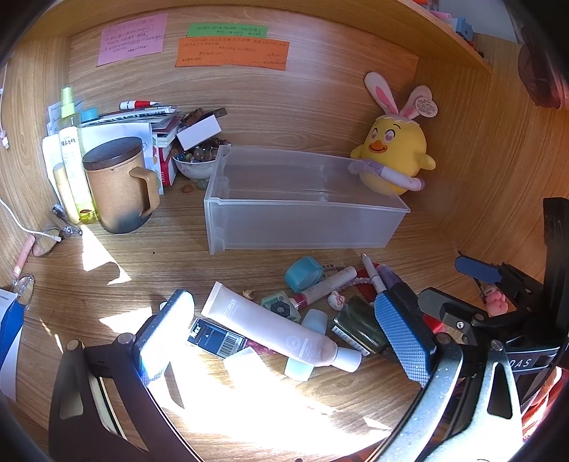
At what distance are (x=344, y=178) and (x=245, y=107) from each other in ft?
0.779

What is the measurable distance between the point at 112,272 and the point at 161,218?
0.375 feet

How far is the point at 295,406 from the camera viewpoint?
138 millimetres

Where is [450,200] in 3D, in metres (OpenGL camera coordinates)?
(0.342, 0.061, -0.355)

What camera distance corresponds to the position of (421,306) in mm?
130

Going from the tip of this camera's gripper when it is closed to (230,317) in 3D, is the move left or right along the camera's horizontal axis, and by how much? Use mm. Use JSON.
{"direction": "left", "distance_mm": 46}

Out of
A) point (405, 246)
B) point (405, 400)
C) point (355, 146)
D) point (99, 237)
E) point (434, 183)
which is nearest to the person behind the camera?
point (405, 400)

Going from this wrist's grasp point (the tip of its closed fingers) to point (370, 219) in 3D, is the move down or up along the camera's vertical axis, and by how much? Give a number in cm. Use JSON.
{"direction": "up", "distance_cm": 4.9}

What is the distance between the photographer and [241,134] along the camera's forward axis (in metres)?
0.411

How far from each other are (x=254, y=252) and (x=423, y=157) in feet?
1.130

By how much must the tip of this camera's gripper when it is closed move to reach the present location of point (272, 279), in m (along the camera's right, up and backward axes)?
(-0.013, -0.020, -0.110)

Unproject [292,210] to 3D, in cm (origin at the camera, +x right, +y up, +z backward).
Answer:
(0.9, 2.1, -23.4)

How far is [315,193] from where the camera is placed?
397mm

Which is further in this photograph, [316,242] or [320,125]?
[320,125]

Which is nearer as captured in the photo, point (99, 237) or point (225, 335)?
point (225, 335)

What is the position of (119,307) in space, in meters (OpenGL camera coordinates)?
(-0.174, -0.082, -0.172)

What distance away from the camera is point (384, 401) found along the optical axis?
140 millimetres

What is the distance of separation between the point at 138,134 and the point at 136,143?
36 mm

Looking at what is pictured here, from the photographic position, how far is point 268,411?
13.2cm

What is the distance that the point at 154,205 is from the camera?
23.2 cm

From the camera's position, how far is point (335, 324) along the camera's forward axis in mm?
178

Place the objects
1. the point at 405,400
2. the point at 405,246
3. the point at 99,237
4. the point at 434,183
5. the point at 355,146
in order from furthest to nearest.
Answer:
the point at 355,146
the point at 434,183
the point at 405,246
the point at 99,237
the point at 405,400

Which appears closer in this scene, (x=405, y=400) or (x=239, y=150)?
(x=405, y=400)

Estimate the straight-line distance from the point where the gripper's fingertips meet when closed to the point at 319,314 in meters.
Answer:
0.088

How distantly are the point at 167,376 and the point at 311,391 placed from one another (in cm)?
12.6

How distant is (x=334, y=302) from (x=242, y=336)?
0.100m

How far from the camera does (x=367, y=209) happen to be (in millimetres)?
248
